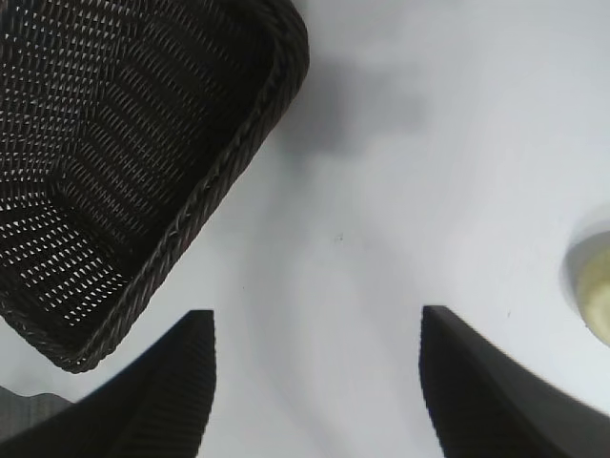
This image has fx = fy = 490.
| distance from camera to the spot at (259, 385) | 36.4 centimeters |
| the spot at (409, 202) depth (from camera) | 30.8 centimeters |
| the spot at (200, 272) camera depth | 36.7 centimeters |
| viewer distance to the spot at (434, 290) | 31.2 centimeters |
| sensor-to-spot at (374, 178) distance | 31.4 centimeters |
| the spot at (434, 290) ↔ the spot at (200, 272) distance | 17.0 centimeters |
